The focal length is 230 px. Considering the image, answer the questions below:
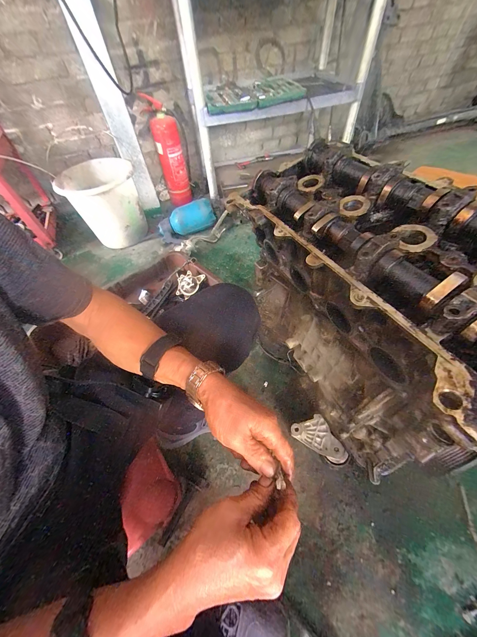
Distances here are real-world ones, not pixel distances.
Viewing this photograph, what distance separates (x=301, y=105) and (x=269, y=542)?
1218 millimetres

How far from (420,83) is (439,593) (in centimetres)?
259.8

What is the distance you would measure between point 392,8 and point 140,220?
1606mm

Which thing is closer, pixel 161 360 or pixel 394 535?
pixel 161 360

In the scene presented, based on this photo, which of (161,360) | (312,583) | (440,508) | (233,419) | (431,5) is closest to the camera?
(233,419)

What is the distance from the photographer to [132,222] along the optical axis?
1.108m

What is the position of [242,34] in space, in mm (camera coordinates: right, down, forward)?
(16, -1245, 1029)

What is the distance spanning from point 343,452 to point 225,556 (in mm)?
456

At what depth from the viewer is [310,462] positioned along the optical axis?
586mm

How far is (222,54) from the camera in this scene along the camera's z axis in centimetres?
108.1

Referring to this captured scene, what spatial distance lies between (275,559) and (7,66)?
166.0 centimetres

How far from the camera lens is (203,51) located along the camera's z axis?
1051 mm

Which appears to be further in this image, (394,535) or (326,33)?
(326,33)

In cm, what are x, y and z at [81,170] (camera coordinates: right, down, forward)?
(-71.3, -67.0, 106.4)

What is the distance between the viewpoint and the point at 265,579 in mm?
184

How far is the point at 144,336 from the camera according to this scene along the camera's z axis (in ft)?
1.037

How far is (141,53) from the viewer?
39.86 inches

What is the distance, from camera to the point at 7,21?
32.76 inches

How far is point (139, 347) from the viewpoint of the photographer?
0.308 meters

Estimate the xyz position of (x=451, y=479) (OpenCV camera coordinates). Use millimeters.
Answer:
(480, 362, 527)

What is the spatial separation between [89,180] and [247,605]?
1.497 meters

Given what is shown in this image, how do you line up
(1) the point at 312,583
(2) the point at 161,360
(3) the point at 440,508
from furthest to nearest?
(3) the point at 440,508, (1) the point at 312,583, (2) the point at 161,360

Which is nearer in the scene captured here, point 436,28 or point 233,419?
point 233,419
